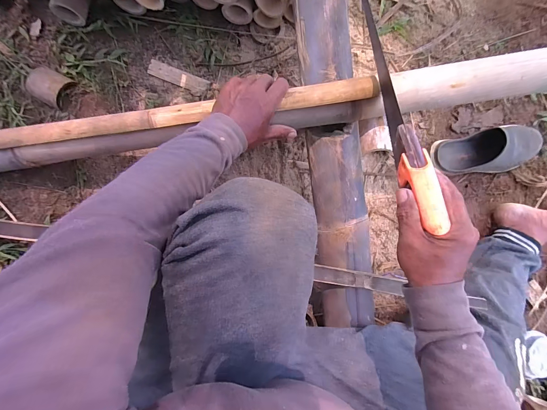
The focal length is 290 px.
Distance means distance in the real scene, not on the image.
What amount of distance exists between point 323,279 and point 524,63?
17.71 inches

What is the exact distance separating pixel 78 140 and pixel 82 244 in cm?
41.0

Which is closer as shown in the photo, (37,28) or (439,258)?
(439,258)

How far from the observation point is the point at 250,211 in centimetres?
25.2

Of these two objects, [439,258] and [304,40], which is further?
[304,40]

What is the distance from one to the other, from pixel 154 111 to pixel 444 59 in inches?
28.85

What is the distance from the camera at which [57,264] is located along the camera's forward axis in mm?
180

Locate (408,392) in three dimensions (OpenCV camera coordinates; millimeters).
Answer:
(197, 274, 418)

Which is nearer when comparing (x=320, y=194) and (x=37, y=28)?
(x=320, y=194)

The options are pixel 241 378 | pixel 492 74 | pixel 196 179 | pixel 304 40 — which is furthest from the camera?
pixel 304 40

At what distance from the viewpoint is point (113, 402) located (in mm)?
156

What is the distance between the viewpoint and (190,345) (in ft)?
0.873

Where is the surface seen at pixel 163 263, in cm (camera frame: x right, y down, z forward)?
(-11.0, 5.9, 28.6)

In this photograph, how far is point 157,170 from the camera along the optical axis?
0.290 meters

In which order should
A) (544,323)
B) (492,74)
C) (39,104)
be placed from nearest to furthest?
(492,74) → (39,104) → (544,323)

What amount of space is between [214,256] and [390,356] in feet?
1.235

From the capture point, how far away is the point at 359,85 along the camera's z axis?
1.414ft

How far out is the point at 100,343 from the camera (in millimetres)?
160

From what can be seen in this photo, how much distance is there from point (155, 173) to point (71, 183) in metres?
0.447

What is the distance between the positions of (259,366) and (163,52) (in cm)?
68.1

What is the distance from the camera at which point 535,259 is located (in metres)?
0.584

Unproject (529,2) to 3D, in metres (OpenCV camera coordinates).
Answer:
(0.717, -0.568, 0.800)

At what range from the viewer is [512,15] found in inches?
30.83
